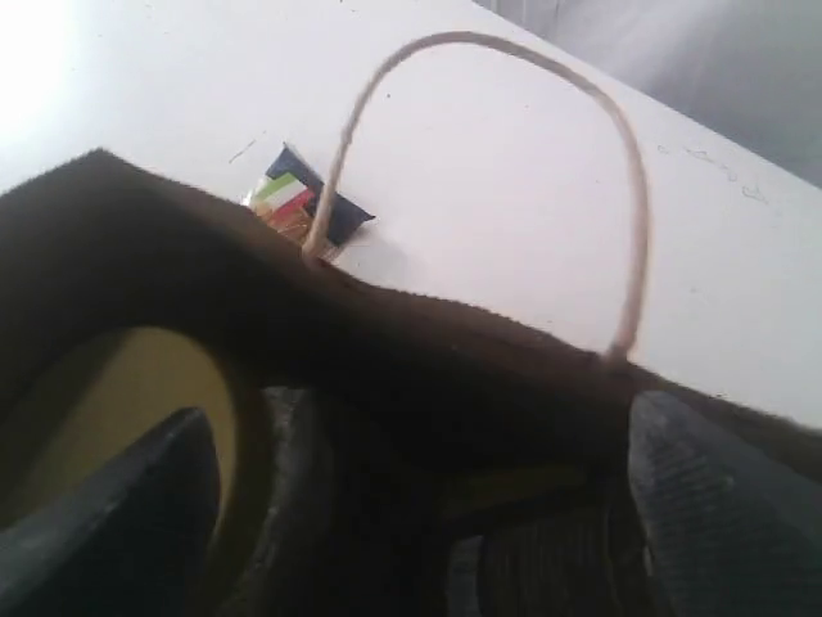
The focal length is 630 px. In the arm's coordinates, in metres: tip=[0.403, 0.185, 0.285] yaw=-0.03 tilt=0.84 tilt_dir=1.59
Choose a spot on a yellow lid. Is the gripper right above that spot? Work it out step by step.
Yellow lid: at (141, 387)
Going straight down, the gripper lands at: (424, 564)
Error right in the picture ≈ -0.080 m
Error up in the picture ≈ 0.032 m
Picture right, in the arm's axes = (cos(yaw), sin(yaw)) = (cos(-0.03), sin(-0.03)) = (1.000, -0.030)
Picture up, in the arm's axes = (-sin(yaw), cos(yaw)) = (0.030, 1.000)
Move = error right · picture right + error up · picture up = -0.080 · (1.000, -0.030) + 0.032 · (0.030, 1.000) = (-0.079, 0.034) m
New position = tip + move = (0.403, 0.185) + (-0.079, 0.034) = (0.324, 0.219) m
Distance to move = √((-0.079)² + 0.034²) = 0.086 m
Lined up (within 0.02 m)? 0.086 ≥ 0.02, so no
